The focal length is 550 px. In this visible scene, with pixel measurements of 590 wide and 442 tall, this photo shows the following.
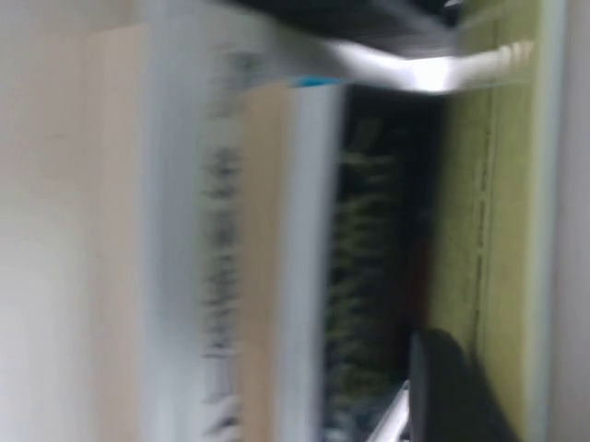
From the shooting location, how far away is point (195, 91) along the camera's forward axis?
18.3 cm

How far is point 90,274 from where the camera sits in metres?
0.209

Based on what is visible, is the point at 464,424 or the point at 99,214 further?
the point at 99,214

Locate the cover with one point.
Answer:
(489, 184)

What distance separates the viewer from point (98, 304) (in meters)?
0.212

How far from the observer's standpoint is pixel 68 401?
20.6 centimetres

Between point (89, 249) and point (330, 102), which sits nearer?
point (330, 102)

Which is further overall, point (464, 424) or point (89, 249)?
point (89, 249)

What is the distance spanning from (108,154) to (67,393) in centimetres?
8.9

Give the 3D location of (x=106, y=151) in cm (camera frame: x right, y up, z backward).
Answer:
(-6.4, 2.7, -19.4)

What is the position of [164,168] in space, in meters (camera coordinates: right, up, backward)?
(-0.041, 0.020, -0.179)

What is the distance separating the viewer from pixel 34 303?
190mm

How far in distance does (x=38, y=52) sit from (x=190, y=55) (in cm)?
5.0

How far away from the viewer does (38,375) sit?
0.194 m

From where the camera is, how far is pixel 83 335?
0.687ft

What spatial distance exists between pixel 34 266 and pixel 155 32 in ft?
0.287

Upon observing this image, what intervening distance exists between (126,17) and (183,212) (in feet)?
0.277

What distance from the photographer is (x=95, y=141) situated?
0.651ft
